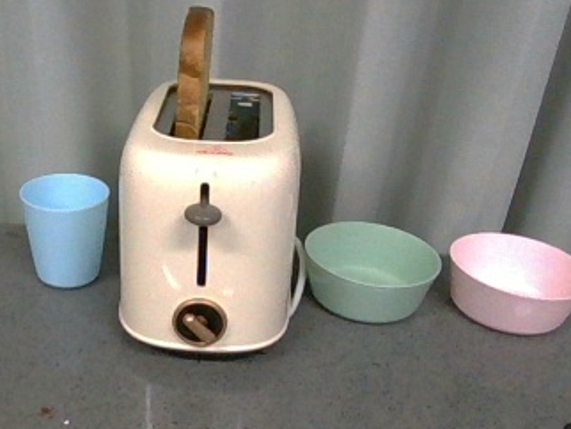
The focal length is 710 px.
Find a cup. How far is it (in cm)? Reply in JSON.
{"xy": [68, 241], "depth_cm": 61.2}
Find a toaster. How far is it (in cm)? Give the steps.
Pixel: (213, 282)
Edges: (119, 218), (295, 218)
Span in the image = 295 − 119 = 176 px
Actual span ≈ 12.4 cm
Distance from the camera = focal length × actual span / span in the image = 710 × 12.4 / 176 = 50.0 cm
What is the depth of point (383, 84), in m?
0.648
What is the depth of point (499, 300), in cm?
59.1
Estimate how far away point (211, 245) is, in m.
0.488
